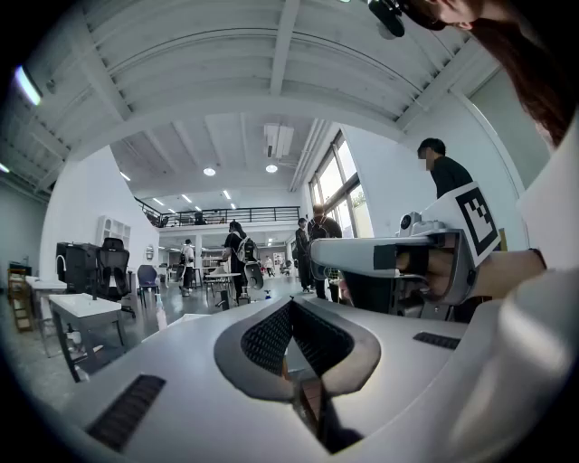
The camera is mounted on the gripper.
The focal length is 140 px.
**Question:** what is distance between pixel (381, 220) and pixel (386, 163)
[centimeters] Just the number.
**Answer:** 101.5

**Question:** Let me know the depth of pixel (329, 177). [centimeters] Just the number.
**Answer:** 455.3

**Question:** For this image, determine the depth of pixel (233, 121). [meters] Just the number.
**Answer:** 4.154

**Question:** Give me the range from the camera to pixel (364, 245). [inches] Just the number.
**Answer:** 3.7

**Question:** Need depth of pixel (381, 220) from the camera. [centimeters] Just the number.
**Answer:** 222.9

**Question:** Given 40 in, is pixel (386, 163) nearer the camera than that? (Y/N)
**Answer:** N

